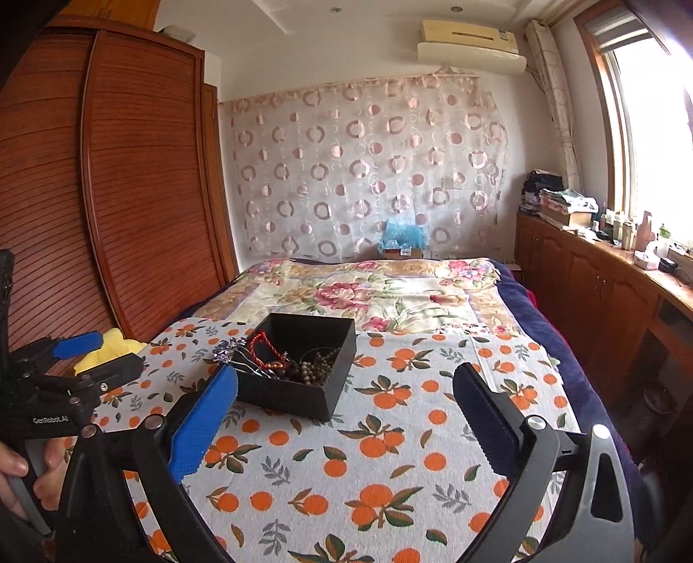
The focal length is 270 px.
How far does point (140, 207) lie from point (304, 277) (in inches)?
35.98

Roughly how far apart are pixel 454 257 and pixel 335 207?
104.2 cm

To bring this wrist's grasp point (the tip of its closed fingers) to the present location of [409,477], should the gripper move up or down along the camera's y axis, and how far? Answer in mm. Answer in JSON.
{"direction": "down", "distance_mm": 131}

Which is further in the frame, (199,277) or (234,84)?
(234,84)

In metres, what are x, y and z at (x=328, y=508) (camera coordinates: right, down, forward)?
(-0.014, 0.184, 0.171)

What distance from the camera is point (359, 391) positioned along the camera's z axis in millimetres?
303

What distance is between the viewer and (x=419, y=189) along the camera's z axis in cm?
191.4

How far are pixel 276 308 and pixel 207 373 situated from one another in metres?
0.801

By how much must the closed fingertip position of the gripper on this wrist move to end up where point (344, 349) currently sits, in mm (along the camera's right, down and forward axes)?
(-1, 29, 174)

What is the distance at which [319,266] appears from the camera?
1527 mm

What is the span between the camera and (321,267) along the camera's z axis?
1.514 metres

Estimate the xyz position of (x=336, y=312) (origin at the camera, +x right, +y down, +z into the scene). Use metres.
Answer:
(-0.035, 0.080, 1.057)

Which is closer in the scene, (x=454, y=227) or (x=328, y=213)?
(x=454, y=227)

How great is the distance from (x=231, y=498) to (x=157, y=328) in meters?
1.007

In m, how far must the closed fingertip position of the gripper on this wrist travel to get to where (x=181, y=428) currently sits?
0.084

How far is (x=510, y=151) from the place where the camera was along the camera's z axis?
1599mm

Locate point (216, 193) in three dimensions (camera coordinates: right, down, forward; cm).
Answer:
(-111.0, -85.4, 200.8)

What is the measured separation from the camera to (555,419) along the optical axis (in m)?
0.204

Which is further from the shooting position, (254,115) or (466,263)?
(254,115)

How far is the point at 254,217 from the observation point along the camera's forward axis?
2.201 m

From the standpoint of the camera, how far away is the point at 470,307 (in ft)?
3.247

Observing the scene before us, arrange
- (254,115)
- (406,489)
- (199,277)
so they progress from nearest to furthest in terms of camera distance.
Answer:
(406,489)
(199,277)
(254,115)

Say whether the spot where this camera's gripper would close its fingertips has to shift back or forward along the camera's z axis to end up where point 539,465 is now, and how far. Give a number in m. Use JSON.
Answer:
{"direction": "back", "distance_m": 0.087}

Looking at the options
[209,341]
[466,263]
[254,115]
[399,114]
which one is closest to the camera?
[209,341]

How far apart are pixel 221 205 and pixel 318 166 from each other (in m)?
0.922

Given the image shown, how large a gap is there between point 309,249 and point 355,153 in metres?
0.891

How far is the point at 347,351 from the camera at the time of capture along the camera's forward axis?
31.4 centimetres
